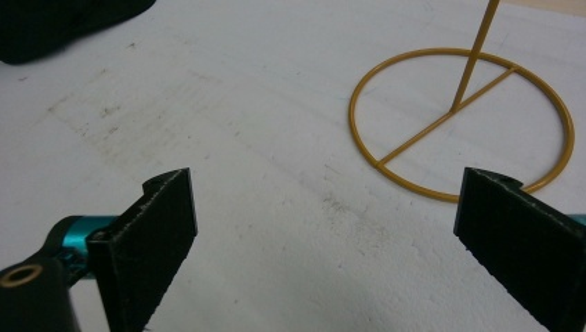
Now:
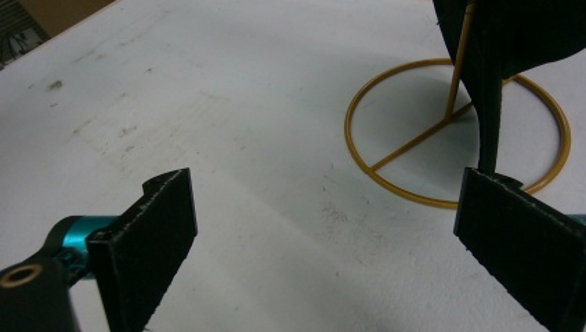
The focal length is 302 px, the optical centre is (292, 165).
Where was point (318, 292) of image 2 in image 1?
[321, 285]
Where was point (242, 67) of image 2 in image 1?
[235, 46]
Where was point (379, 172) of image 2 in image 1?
[381, 162]
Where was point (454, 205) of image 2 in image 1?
[457, 198]
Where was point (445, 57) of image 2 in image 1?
[448, 47]
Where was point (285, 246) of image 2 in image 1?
[285, 237]
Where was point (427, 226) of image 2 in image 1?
[430, 218]
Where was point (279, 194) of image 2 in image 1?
[278, 182]
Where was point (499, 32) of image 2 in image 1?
moved
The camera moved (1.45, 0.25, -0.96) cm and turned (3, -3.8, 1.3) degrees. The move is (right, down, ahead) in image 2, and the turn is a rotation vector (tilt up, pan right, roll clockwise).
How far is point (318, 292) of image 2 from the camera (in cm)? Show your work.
In image 1: (321, 285)
Lens distortion: small
Corrected for the turn = (321, 285) rotated by (-3, 3.8, -1.3) degrees = (345, 304)
Disparity in x = 345 − 318 = 27 px
Pixels from centre = 345 − 292 = 53 px
Depth = (focal length × move right − pixels from centre × move ahead) / disparity = (302 × 1.45 − 53 × (-0.96)) / 27 = (437.9 − (-50.88)) / 27 = 488.78 / 27 = 18.1 cm
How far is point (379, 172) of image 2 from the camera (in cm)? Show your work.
In image 1: (381, 162)
Lens distortion: small
Corrected for the turn = (381, 162) rotated by (-3, 3.8, -1.3) degrees = (403, 176)
Disparity in x = 403 − 379 = 24 px
Pixels from centre = 403 − 292 = 111 px
Depth = (focal length × move right − pixels from centre × move ahead) / disparity = (302 × 1.45 − 111 × (-0.96)) / 24 = (437.9 − (-106.56)) / 24 = 544.46 / 24 = 22.7 cm
